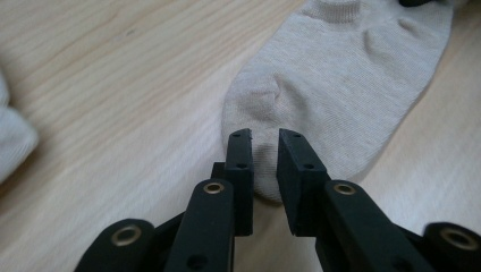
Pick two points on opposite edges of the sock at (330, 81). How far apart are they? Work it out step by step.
True size ≈ 7.9 cm
Endpoints: (271, 38), (395, 128)
Apparent size = √((395 − 271)² + (128 − 38)²) = 153 px
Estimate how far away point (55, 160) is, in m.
0.116
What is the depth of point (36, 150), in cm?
11.8
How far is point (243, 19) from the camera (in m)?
0.155
